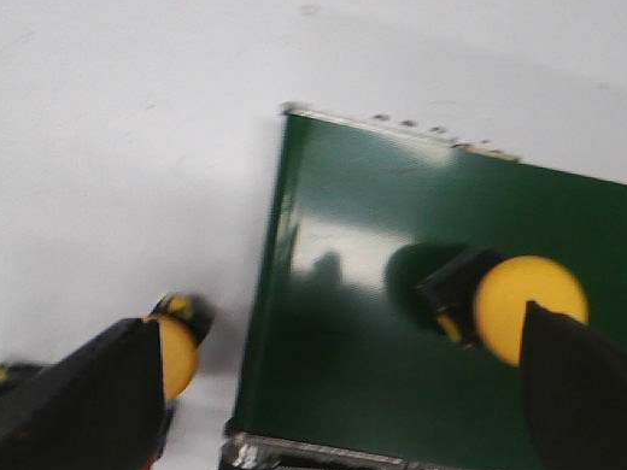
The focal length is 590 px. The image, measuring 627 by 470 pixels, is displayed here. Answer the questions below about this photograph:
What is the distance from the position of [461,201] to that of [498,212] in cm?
1.9

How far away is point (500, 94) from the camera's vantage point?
1.126ft

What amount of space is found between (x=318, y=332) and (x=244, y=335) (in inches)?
3.12

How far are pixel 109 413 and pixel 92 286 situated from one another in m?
0.25

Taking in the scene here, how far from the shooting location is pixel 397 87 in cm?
33.8

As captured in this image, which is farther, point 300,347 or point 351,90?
point 351,90

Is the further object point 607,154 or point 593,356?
point 607,154

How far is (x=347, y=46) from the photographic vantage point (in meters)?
0.34

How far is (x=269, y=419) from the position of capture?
0.27m

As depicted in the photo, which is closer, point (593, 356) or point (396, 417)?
point (593, 356)

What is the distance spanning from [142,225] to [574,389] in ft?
0.90

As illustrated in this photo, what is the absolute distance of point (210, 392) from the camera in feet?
1.09

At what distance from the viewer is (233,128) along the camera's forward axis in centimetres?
33.2

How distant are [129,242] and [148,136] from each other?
0.06 m

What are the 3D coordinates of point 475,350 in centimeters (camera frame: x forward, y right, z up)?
(27.3, 7.5, -5.3)

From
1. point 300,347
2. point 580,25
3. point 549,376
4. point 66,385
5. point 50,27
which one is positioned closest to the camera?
point 66,385

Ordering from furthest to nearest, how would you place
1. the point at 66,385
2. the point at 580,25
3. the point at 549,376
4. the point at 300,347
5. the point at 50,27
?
the point at 580,25 > the point at 50,27 > the point at 300,347 > the point at 549,376 > the point at 66,385

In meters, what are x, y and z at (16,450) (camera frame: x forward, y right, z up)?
(0.067, -0.032, -0.023)

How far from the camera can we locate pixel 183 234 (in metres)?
0.33

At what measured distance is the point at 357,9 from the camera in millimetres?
335

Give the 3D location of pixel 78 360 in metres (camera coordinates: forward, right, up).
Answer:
(0.090, -0.034, -0.018)

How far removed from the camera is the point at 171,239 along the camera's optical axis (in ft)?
1.09

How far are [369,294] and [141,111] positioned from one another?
0.16m
